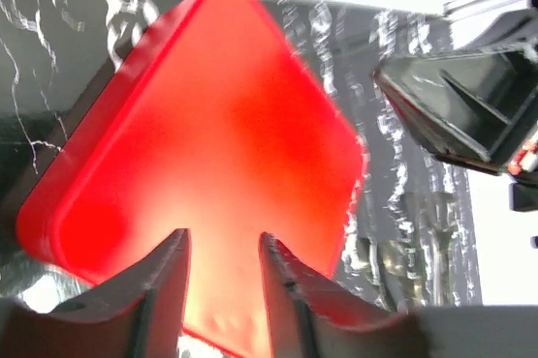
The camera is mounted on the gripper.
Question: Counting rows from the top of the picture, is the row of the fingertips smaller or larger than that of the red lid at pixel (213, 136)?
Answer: Larger

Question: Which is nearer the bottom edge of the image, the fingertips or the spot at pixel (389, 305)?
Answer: The spot at pixel (389, 305)

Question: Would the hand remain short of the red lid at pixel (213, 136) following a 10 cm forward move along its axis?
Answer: No

